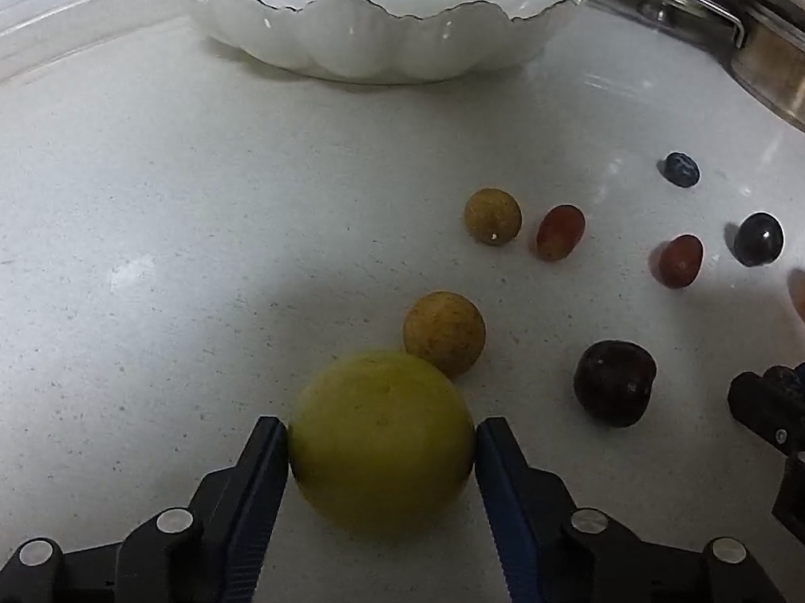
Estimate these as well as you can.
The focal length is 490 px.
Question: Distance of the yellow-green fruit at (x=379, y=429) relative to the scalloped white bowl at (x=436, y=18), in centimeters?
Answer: 19.0 centimeters.

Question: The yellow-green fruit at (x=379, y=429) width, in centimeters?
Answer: 4.3 centimeters.

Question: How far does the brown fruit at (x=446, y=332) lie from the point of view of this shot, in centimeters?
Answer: 14.7 centimeters.

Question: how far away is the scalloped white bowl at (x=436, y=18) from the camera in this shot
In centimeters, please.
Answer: 20.1 centimeters.

